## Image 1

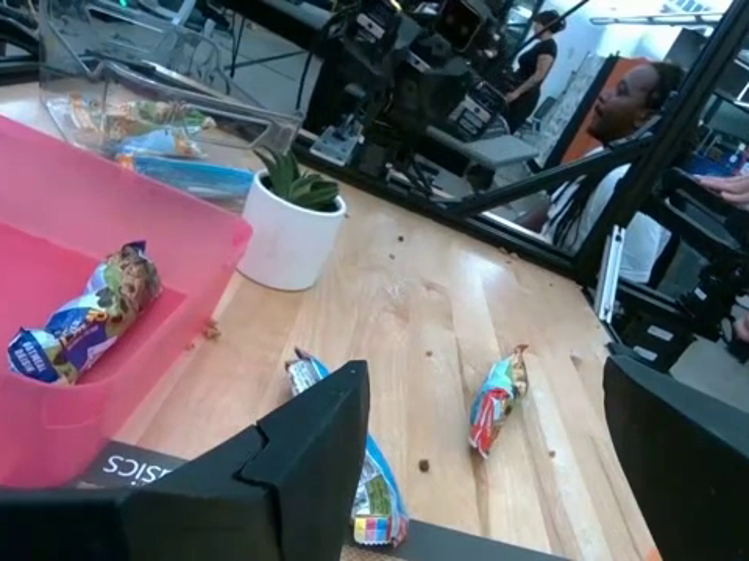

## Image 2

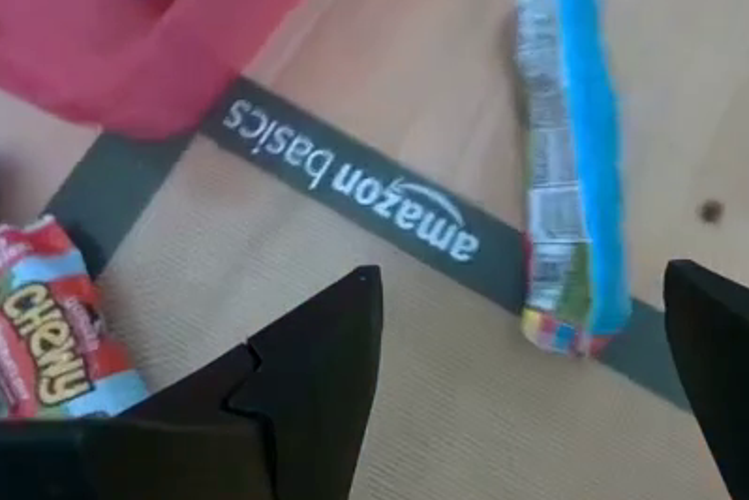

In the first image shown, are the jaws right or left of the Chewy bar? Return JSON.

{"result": "right"}

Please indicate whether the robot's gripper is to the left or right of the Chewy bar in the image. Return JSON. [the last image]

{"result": "right"}

